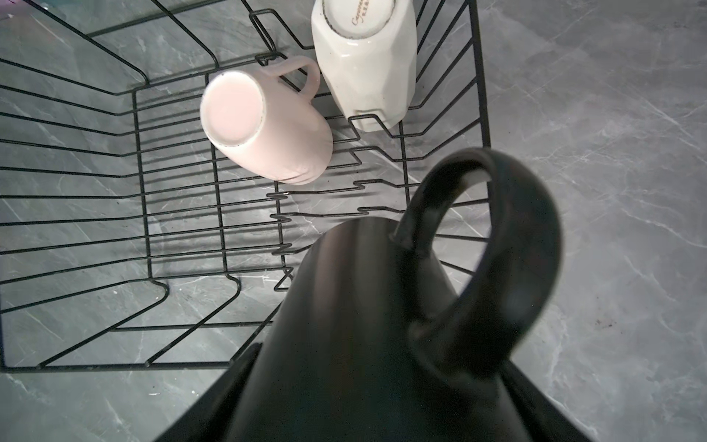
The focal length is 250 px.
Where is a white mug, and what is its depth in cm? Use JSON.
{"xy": [364, 32], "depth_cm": 15.2}
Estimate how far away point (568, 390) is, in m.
0.261
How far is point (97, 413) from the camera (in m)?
0.359
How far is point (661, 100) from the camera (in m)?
0.246
